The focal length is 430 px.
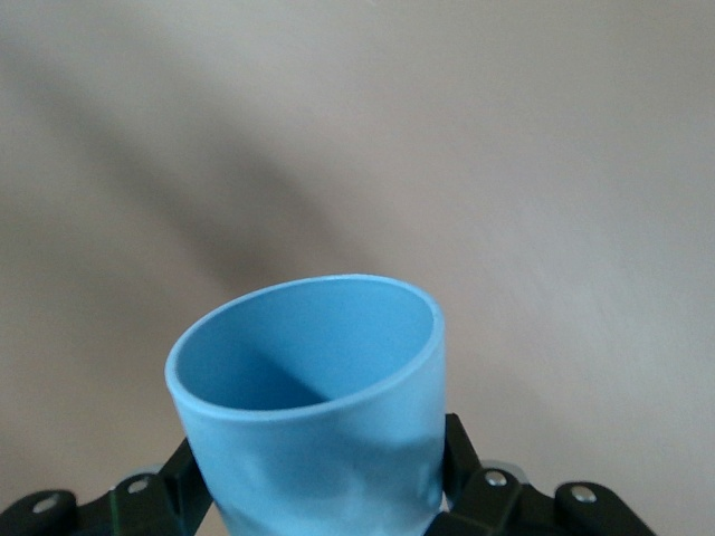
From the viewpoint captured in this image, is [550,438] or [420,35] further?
[550,438]

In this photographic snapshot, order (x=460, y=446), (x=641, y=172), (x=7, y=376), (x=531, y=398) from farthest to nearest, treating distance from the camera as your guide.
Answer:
(x=7, y=376) → (x=531, y=398) → (x=641, y=172) → (x=460, y=446)

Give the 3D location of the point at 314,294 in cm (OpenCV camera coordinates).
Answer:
(-1.7, 0.9, 15.7)

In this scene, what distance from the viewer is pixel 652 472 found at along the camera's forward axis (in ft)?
1.17

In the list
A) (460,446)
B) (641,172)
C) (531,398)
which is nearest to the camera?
(460,446)

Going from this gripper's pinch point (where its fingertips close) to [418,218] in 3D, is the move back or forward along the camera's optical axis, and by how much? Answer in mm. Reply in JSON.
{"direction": "forward", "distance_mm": 195}

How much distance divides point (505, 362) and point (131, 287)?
1.140 feet

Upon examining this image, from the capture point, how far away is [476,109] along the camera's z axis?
0.34 m

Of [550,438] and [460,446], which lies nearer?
[460,446]

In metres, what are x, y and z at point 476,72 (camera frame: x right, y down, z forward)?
(0.091, -0.154, 0.335)

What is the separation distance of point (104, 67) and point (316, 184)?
0.721ft

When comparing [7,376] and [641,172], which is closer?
[641,172]

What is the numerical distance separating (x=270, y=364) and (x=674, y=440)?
14.26 inches

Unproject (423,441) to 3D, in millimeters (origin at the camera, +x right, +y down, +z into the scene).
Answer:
(17, 46, 114)

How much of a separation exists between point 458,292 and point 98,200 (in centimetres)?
33.6

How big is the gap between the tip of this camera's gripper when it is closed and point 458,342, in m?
0.22

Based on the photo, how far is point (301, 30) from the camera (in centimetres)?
35.0

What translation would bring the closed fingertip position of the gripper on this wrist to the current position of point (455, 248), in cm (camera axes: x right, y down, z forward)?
(8.9, -7.7, 19.3)

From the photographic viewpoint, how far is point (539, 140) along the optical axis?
1.099 ft

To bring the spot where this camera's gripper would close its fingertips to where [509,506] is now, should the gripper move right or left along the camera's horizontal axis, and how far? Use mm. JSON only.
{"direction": "right", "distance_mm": 45}

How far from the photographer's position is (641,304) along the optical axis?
13.35 inches

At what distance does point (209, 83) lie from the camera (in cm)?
36.7

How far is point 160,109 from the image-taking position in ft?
1.24

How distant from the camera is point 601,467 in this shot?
362 mm

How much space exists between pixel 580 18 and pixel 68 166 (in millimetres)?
451

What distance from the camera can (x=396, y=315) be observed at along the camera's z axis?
0.492ft
